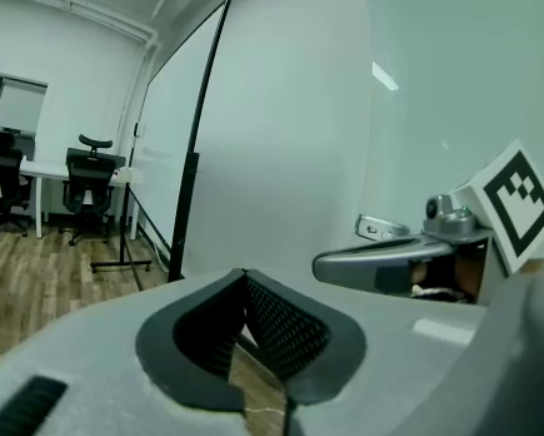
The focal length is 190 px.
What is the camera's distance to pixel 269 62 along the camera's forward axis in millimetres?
920

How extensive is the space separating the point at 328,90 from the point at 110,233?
2803 mm

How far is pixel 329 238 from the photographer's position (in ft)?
2.576

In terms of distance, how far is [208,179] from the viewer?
4.490ft

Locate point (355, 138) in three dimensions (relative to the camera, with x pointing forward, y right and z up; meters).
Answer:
(0.676, 0.337, 0.297)

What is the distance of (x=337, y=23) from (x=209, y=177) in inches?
50.31

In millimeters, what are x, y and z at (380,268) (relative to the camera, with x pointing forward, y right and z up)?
(125, 74, -36)

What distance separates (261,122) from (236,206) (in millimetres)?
535

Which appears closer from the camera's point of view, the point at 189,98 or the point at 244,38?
the point at 189,98

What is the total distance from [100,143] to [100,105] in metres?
1.118

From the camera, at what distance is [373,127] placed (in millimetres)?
617

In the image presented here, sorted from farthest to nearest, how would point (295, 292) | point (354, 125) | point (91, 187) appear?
point (91, 187)
point (354, 125)
point (295, 292)

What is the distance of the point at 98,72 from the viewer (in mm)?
1413

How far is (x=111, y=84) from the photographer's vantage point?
1.639 metres

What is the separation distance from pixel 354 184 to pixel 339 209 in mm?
114

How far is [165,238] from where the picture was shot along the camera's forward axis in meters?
0.569

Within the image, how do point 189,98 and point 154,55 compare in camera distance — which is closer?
point 189,98

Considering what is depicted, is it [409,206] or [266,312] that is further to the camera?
[409,206]

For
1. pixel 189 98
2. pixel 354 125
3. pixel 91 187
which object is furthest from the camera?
pixel 91 187

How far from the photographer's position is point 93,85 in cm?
144.6

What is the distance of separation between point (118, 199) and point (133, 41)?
2.483m

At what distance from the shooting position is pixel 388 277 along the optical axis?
12.4cm

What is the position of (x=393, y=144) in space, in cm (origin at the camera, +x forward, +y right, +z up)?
(58.1, 43.2, 23.6)
